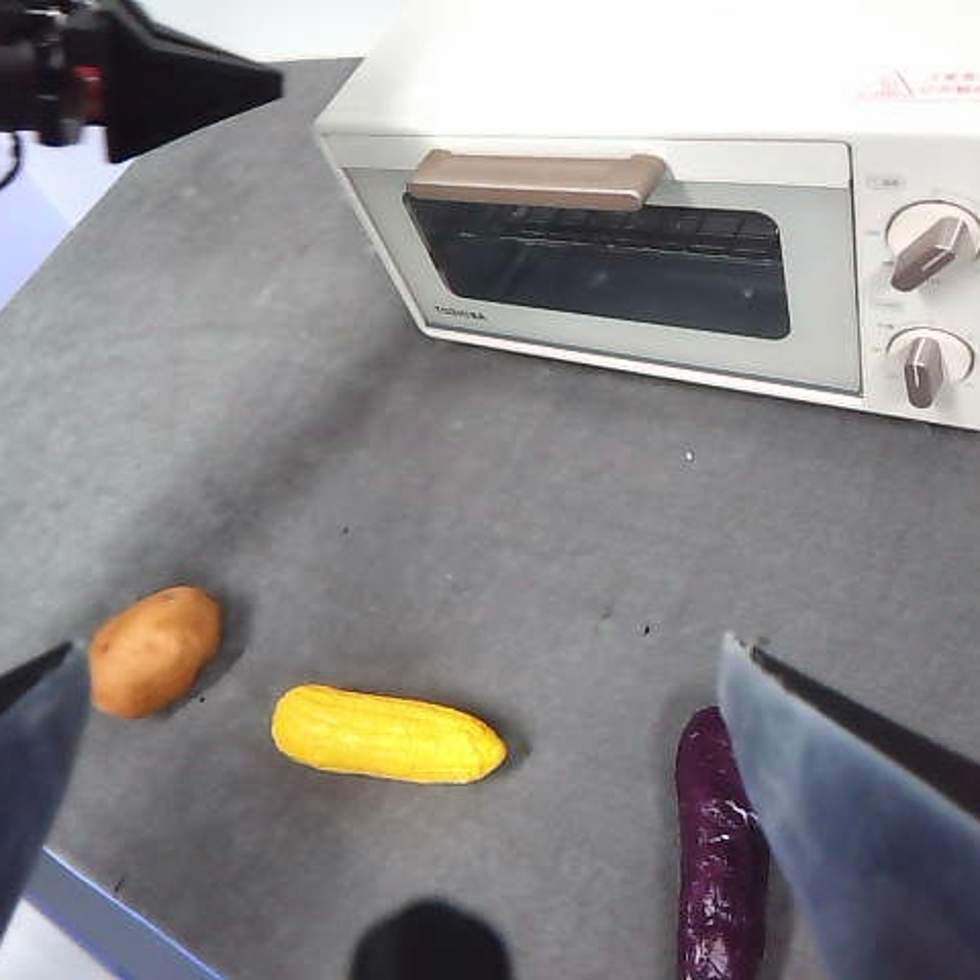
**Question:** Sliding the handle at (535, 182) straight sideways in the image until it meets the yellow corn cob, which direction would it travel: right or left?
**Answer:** Left

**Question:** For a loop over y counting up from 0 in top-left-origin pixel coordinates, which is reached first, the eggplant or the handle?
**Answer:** The handle

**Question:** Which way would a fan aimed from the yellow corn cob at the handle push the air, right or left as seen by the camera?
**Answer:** Right

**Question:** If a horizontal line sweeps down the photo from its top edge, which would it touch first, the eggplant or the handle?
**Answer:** The handle

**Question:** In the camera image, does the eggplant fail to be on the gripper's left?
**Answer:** Yes

